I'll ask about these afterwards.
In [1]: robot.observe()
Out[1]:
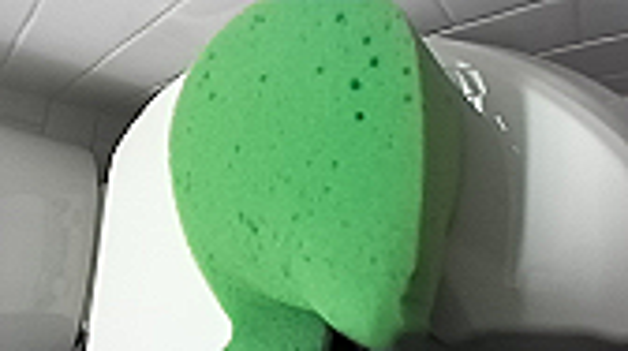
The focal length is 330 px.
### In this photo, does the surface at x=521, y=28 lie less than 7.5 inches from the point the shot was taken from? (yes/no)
no

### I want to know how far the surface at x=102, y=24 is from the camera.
13.3 inches

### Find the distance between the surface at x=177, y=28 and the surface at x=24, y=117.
16.8 inches

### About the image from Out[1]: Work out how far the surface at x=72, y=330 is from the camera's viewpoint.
17.7 inches

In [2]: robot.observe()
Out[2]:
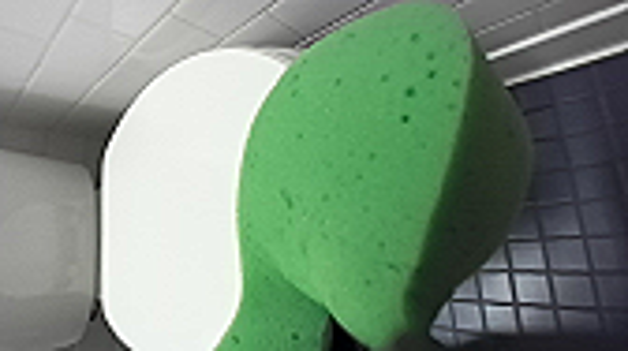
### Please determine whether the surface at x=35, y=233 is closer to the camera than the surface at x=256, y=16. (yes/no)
no

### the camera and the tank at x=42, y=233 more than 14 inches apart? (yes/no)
yes

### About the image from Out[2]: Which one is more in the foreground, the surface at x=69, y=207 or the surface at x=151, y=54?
the surface at x=151, y=54

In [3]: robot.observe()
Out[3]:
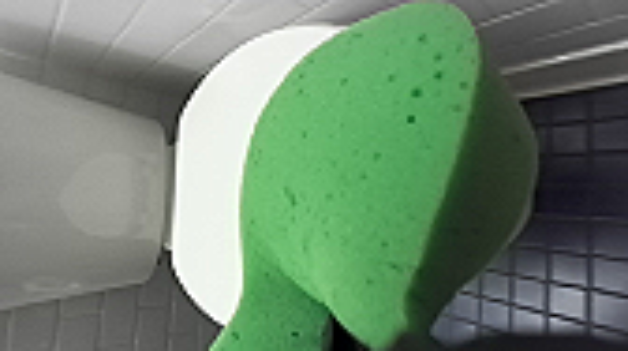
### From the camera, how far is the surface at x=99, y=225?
22.2 inches

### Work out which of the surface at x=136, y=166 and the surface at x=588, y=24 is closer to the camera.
the surface at x=588, y=24

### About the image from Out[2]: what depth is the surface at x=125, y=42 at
17.6 inches

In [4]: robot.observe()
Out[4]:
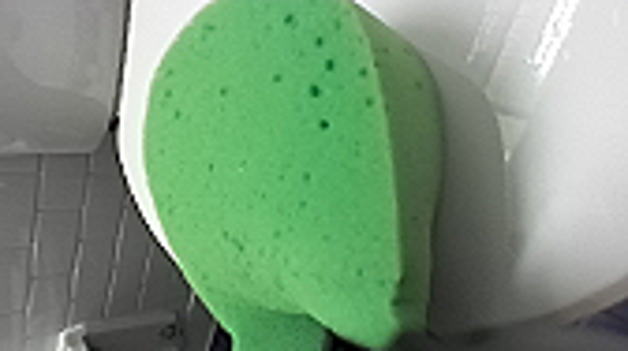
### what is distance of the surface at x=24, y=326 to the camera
28.0 inches

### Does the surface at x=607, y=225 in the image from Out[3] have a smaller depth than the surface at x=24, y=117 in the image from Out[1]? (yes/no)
yes

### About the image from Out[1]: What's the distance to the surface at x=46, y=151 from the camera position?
18.1 inches

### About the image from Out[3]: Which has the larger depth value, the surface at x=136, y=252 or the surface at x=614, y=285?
the surface at x=136, y=252

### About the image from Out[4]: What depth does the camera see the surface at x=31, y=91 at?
16.1 inches

